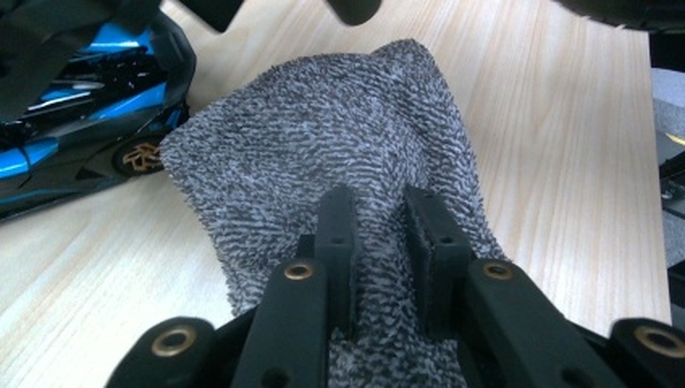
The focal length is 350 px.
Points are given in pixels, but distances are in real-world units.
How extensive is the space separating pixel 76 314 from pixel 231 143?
3.13 inches

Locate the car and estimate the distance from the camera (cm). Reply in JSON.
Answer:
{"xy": [79, 113], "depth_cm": 12.3}

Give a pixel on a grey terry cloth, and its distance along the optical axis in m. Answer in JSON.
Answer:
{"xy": [323, 146], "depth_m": 0.114}

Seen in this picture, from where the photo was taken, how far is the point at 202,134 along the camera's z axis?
4.41 inches

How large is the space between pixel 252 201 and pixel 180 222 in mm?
52

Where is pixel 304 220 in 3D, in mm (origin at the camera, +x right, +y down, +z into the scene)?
(-11, 7, 98)

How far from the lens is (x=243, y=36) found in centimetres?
19.4

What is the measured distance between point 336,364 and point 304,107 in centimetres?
8.2

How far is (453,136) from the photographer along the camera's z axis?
0.401 ft

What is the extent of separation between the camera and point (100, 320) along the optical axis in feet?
0.39

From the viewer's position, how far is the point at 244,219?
0.10m

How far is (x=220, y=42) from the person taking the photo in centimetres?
19.0

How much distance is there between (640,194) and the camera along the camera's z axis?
0.597 feet

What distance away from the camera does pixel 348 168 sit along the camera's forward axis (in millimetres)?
107

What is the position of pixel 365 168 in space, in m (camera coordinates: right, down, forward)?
(0.007, -0.008, 0.106)

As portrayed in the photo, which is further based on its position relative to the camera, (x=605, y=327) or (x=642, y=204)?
(x=642, y=204)

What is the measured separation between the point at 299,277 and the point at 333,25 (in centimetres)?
18.5

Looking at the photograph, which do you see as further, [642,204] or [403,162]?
[642,204]
